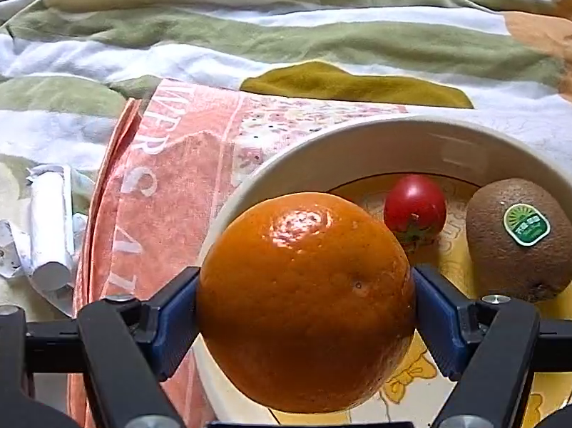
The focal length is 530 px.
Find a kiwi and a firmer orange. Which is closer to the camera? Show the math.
Kiwi: pixel (521, 236), depth: about 21.8 cm
Firmer orange: pixel (307, 297), depth: about 11.8 cm
Compare the depths: 11.8 < 21.8
Answer: firmer orange
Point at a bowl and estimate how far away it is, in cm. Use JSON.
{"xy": [354, 162], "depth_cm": 27.6}
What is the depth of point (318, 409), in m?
0.125
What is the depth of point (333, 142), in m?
0.269
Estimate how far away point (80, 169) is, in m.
0.545
